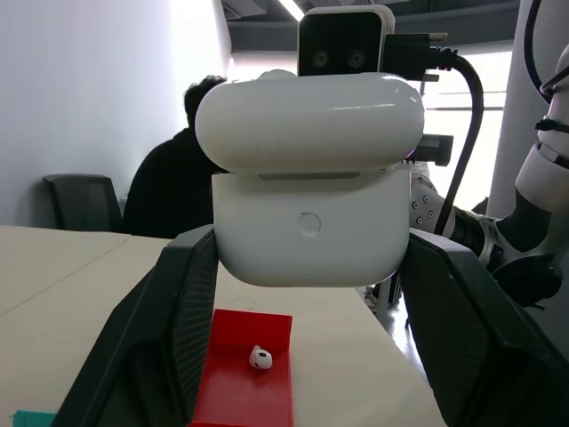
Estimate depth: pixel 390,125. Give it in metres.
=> The camera is 0.074 metres from pixel 390,125.
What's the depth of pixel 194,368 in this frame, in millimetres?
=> Approximately 72 millimetres.
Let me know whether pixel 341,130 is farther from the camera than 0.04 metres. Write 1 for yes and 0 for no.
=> 1
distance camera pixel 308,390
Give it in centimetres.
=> Around 30.7 centimetres.
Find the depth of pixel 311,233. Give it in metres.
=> I'd say 0.088 metres.
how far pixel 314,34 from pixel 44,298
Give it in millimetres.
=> Around 450 millimetres, point to point.
